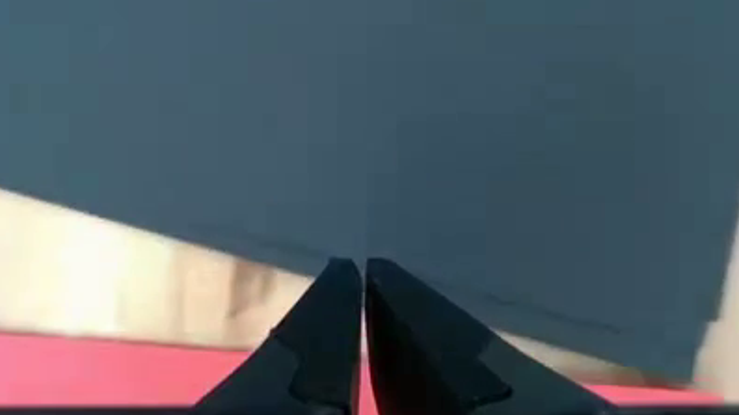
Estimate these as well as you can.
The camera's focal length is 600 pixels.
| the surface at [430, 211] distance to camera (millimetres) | 139 |
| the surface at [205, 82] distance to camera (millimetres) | 140 |
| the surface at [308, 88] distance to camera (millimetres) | 139 |
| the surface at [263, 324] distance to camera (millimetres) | 143 |
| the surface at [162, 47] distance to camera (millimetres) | 140 |
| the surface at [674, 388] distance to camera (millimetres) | 140 |
